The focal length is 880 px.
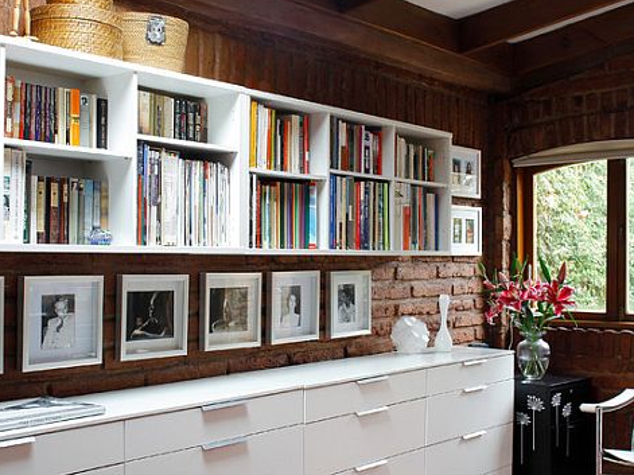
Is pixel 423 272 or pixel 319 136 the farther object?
pixel 423 272

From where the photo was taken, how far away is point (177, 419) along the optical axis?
293 cm

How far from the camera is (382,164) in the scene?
13.8 feet

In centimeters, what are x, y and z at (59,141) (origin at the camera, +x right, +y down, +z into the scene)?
(-84, -31, 292)

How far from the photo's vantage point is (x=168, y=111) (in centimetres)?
330

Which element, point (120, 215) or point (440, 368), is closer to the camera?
point (120, 215)

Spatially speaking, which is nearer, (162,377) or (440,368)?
(162,377)

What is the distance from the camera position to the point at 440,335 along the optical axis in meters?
4.63

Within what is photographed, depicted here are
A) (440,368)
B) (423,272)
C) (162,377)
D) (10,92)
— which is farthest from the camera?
(423,272)

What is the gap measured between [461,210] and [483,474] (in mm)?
1524

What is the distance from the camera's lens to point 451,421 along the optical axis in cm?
419

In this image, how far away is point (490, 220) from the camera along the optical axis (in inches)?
213

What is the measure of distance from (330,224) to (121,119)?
3.80ft

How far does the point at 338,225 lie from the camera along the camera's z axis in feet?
12.9

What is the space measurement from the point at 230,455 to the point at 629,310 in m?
2.93

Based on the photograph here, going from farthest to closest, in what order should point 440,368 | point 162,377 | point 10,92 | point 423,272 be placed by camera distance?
point 423,272
point 440,368
point 162,377
point 10,92

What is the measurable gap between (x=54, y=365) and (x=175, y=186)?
750 mm

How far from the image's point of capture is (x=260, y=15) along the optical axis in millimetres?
3718

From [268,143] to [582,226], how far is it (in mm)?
2492

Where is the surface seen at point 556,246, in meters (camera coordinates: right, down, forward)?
(1.49, 0.06, 5.38)

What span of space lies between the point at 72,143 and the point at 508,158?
316cm

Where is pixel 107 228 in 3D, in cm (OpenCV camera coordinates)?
(-73, -3, 311)

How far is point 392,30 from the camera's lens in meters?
4.32
